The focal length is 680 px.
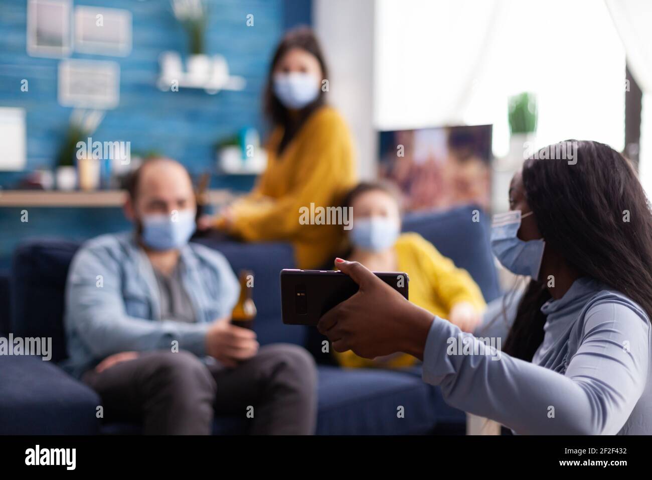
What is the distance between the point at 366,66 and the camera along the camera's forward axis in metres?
3.96

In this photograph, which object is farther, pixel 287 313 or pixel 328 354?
pixel 328 354

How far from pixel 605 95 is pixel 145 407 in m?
2.07

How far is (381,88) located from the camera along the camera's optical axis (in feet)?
12.9

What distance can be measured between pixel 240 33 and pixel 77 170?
4.71 ft

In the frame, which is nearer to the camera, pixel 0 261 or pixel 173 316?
pixel 173 316

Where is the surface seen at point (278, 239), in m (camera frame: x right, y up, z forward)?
(-0.16, 0.00, 2.26)

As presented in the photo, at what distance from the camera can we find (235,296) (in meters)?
1.93

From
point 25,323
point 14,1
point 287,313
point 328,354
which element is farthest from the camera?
point 14,1

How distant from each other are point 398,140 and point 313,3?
5.44ft

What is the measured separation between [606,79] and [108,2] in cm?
298

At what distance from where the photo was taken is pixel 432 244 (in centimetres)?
228

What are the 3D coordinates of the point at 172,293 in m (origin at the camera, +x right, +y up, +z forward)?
(-0.41, -0.14, 1.80)

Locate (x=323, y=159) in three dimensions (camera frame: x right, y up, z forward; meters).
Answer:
(-0.01, 0.26, 2.22)

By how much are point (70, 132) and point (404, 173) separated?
6.64ft

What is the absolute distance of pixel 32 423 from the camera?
123cm

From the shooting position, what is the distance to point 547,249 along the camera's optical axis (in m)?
0.96

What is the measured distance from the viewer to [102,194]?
3.83 meters

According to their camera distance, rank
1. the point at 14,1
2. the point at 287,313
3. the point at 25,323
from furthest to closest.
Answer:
the point at 14,1 > the point at 25,323 > the point at 287,313

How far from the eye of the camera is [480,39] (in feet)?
11.2

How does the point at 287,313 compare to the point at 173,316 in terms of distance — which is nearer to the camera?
the point at 287,313

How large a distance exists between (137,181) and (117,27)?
2722 millimetres

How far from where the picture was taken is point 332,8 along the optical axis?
432cm
